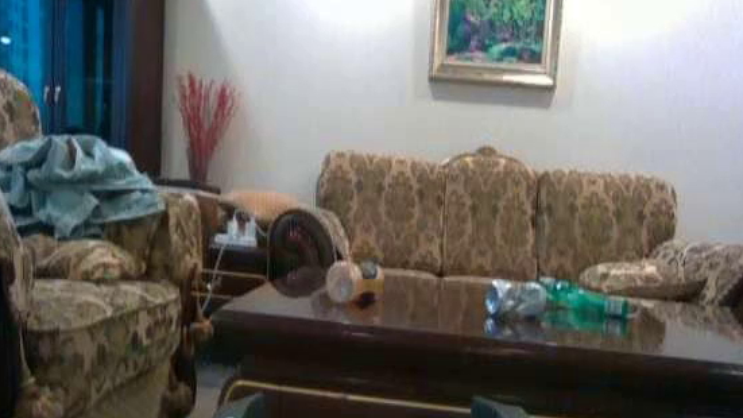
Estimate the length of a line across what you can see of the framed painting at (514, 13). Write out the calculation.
Physical size: about 78.2 cm
Edges: (434, 8), (559, 17)
Size in pixels = sqrt((559 - 434)^2 + (17 - 8)^2) = 125 px
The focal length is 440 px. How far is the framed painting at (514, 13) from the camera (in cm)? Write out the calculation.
Depth = focal length * physical size / size in pixels = 440 * 78.2 / 125 = 275.3 cm
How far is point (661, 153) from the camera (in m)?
2.739
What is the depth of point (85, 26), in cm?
263.8
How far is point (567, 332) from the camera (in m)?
0.832
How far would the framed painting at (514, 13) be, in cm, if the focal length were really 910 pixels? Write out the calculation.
Depth = focal length * physical size / size in pixels = 910 * 78.2 / 125 = 569.3 cm
